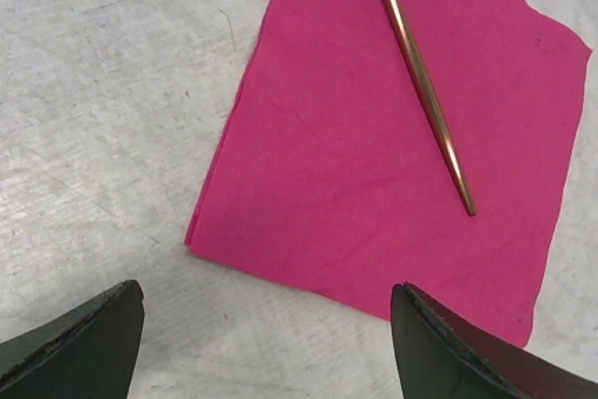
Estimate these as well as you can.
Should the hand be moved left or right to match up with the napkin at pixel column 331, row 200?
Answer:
right
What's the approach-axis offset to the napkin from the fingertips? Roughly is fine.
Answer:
about 95 mm
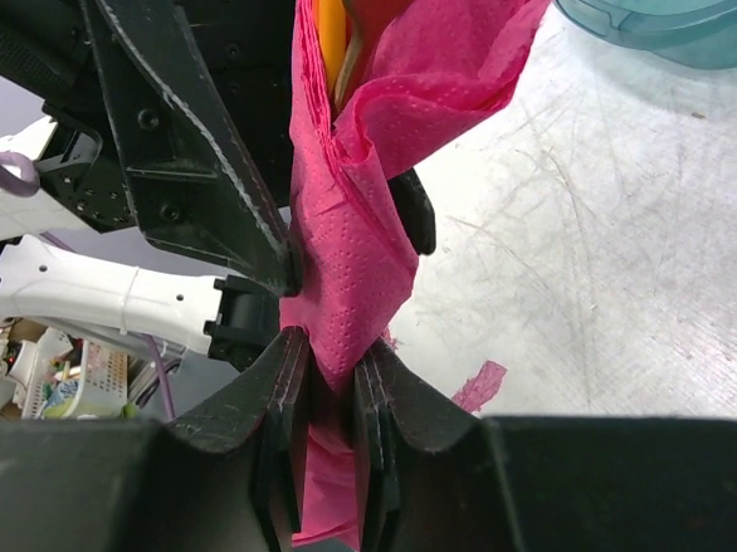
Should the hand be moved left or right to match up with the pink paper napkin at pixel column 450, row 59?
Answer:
right
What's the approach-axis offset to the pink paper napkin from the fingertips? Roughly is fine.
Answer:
about 9 mm
